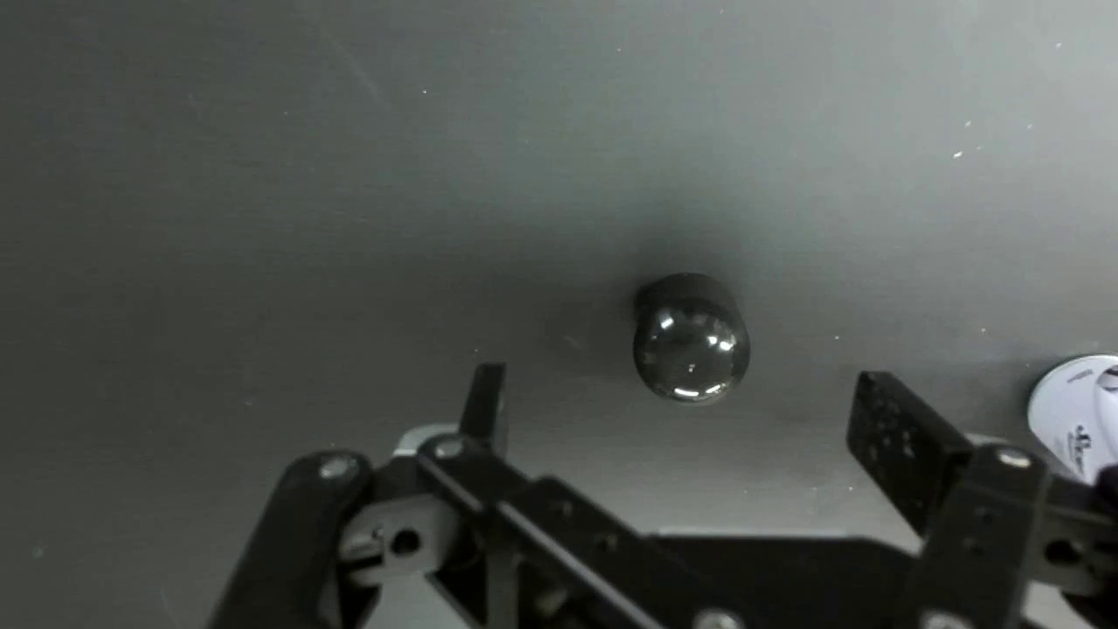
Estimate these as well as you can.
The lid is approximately 1.9 inches in width.
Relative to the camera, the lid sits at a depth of 10.6 inches.
